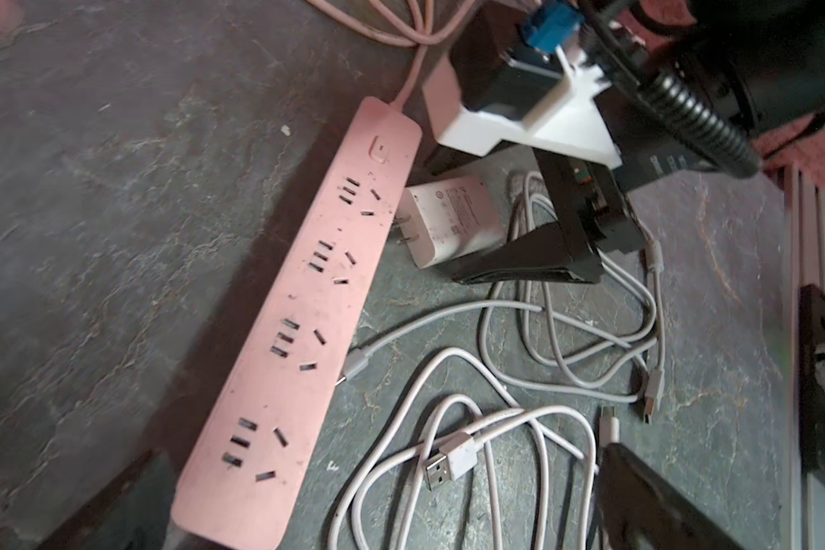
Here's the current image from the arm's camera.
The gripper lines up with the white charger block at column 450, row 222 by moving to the right.
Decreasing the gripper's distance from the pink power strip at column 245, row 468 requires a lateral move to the left.
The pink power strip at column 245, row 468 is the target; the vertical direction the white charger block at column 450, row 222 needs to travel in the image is down.
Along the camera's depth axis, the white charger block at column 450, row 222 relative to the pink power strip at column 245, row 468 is farther.
